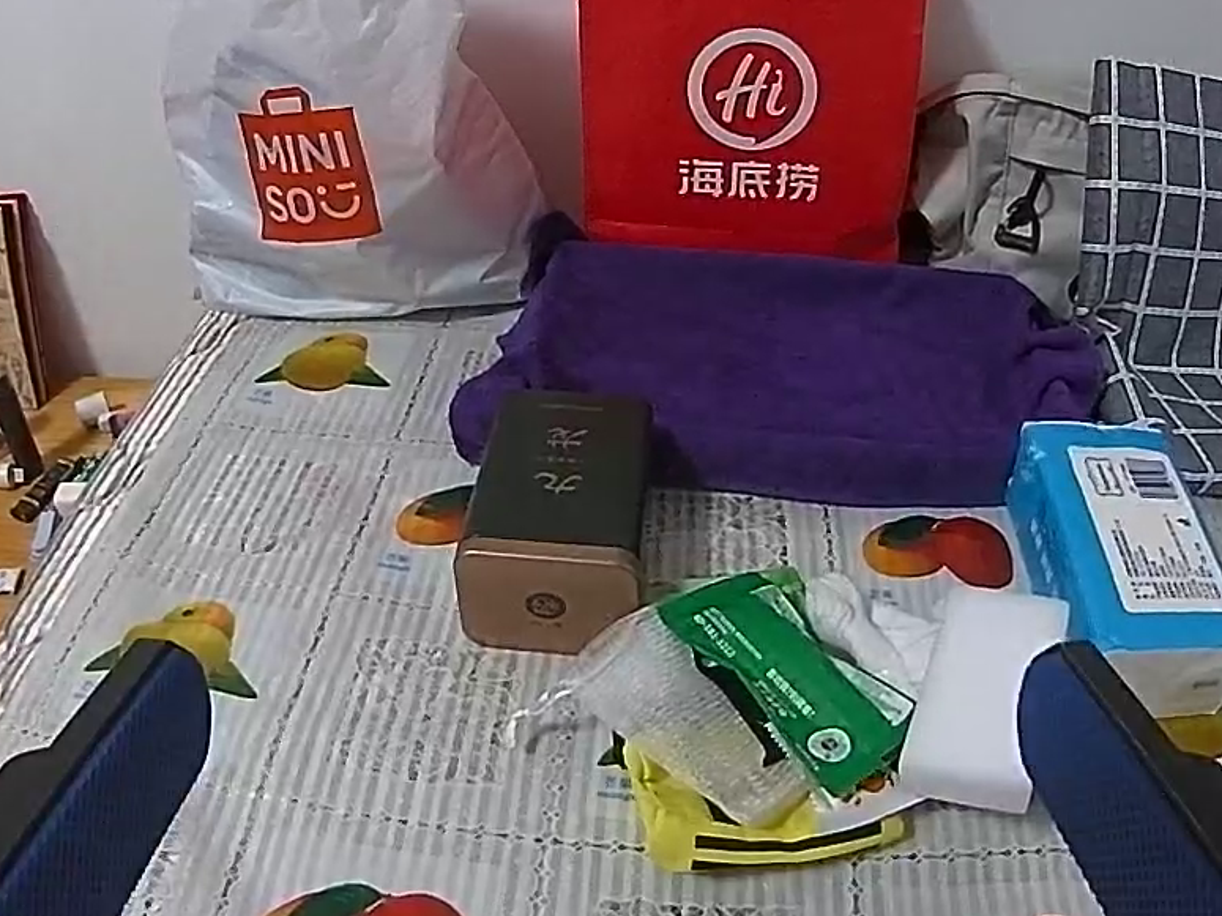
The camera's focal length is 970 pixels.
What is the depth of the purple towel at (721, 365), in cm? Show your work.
Real span ~ 35.3 cm
Edges: (504, 338), (1089, 412)
Apparent span = sqrt((1089 - 504)**2 + (412 - 338)**2) = 590 px
Depth = focal length * real span / apparent span = 970 * 35.3 / 590 = 58.0 cm
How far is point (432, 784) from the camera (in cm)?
37.0
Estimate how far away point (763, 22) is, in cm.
58.4
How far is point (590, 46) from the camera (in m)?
0.606
